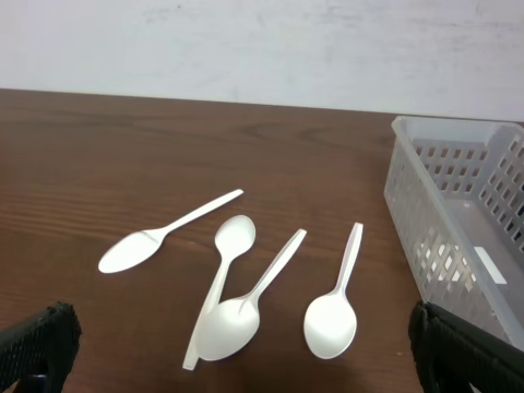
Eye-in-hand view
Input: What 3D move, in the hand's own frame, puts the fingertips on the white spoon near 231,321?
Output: It's 0.6 cm to the left, 12.6 cm down and 12.4 cm forward.
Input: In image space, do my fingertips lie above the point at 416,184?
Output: No.
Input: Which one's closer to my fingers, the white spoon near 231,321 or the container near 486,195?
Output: The answer is the white spoon.
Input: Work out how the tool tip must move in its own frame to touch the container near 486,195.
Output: The TCP reaches the container near 486,195 after a tool-frame translation of 25.8 cm to the right, 9.0 cm down and 26.2 cm forward.
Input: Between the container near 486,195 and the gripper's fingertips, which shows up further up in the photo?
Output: The container near 486,195 is further up in the photo.
